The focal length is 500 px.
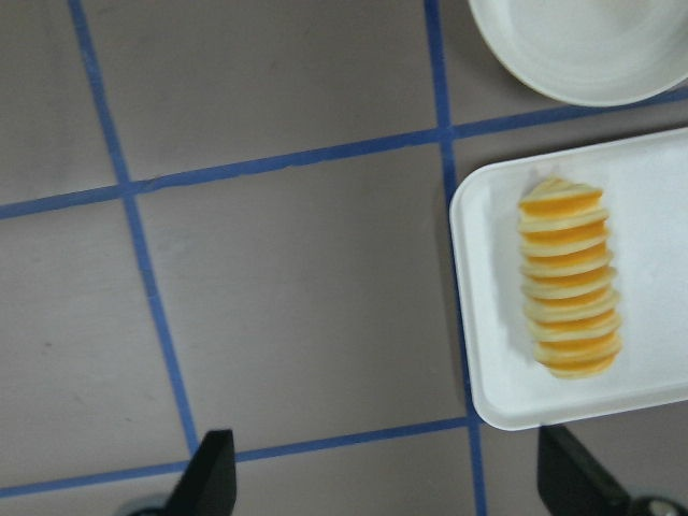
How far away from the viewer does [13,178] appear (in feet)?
1.20

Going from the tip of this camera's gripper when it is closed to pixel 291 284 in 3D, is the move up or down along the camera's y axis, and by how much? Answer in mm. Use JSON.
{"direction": "up", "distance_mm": 37}

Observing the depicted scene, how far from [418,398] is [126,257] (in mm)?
260

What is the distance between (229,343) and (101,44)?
236mm

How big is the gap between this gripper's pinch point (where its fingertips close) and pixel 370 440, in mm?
286

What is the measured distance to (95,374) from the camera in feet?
1.34

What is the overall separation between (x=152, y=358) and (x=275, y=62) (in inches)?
9.81

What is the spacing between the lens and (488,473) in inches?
17.33

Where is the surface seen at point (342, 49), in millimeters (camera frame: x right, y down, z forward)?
(-3, -144, 347)

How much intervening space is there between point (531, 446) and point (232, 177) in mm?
337

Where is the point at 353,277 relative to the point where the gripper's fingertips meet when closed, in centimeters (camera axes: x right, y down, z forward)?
(-0.6, -4.2, 23.0)

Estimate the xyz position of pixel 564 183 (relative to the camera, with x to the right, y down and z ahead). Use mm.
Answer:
(154, -53, 352)

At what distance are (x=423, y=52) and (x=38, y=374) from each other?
0.39m

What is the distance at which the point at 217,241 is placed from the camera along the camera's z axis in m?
0.38

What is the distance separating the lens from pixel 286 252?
1.259ft

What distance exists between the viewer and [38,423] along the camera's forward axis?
1.371 ft

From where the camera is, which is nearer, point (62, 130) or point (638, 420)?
point (62, 130)

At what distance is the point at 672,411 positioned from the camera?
1.396 ft

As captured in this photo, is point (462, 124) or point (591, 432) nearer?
point (462, 124)

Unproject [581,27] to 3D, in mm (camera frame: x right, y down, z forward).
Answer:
(162, -159, 343)

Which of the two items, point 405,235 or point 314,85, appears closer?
point 314,85

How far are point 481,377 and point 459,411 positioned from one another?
3.6 cm

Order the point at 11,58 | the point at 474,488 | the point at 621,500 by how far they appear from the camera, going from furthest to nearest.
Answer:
the point at 474,488
the point at 11,58
the point at 621,500

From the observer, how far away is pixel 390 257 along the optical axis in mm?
386

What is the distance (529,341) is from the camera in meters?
0.40

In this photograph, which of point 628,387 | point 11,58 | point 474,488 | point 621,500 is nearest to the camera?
point 621,500

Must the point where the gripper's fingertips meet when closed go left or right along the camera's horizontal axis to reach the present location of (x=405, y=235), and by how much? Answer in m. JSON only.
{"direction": "right", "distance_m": 0.034}
